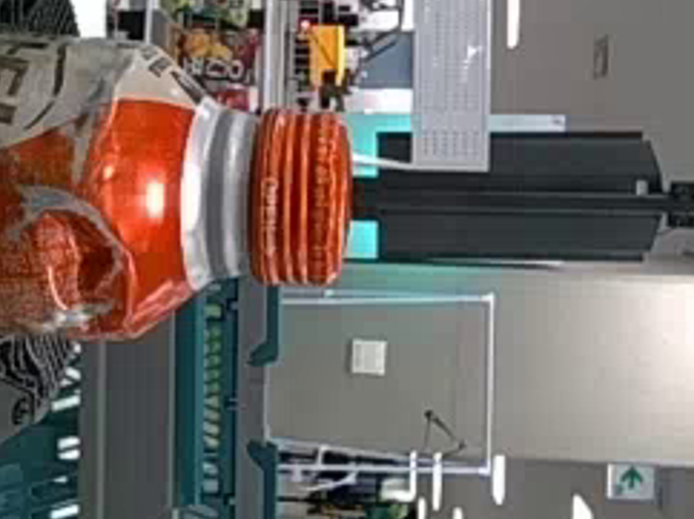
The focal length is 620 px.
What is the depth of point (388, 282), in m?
2.33
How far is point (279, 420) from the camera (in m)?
2.36
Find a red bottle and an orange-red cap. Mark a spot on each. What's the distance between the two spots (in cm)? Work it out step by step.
Red bottle: pixel (116, 176), depth: about 11.2 cm
Orange-red cap: pixel (299, 196), depth: about 12.7 cm
Gap across the image: about 3.3 cm
Depth gap = 12.7 - 11.2 = 1.5 cm
Distance = sqrt(gap across the image^2 + depth gap^2) = sqrt(3.3^2 + 1.5^2) = 3.6 cm
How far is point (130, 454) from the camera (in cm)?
29.9
